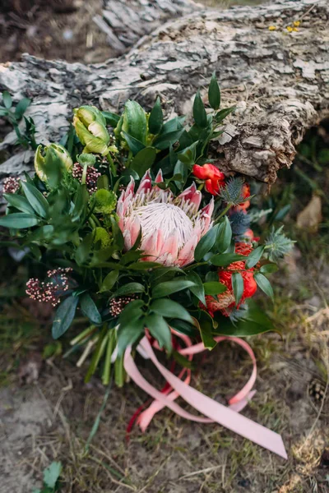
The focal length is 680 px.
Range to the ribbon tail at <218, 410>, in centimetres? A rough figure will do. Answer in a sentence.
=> I'd estimate 101 centimetres.
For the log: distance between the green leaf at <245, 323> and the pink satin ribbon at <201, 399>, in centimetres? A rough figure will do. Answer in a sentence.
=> I'd say 15 centimetres.
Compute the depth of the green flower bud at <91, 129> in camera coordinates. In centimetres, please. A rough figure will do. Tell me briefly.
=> About 84 centimetres.
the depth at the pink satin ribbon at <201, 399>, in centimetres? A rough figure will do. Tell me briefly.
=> Somewhere near 101 centimetres.
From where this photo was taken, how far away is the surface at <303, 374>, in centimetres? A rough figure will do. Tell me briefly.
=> About 106 centimetres.
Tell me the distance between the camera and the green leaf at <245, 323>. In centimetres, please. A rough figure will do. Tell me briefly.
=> Estimated at 94 centimetres.
